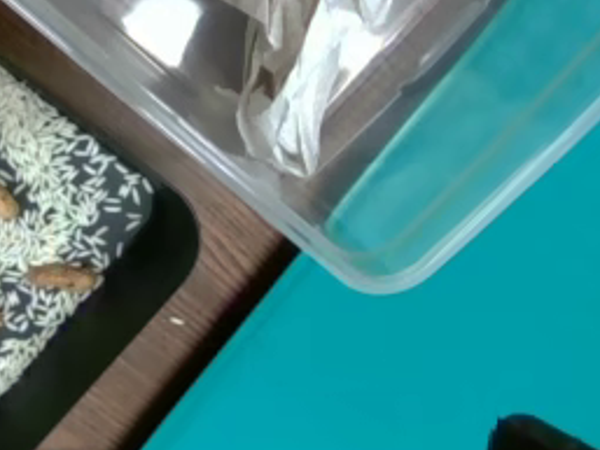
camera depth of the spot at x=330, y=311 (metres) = 0.348
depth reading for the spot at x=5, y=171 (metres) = 0.274
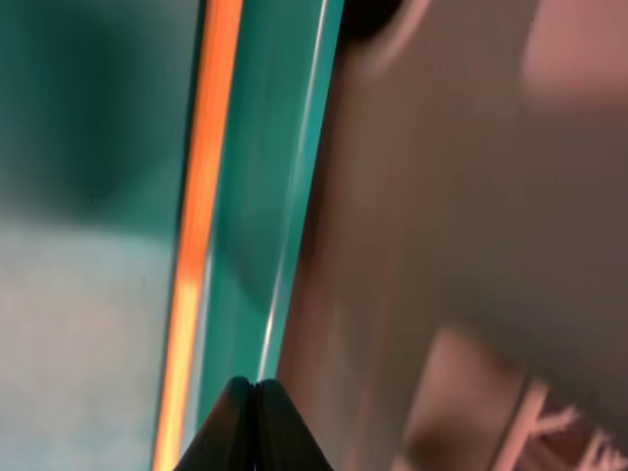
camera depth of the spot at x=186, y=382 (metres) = 0.125
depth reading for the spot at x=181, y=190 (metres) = 0.104
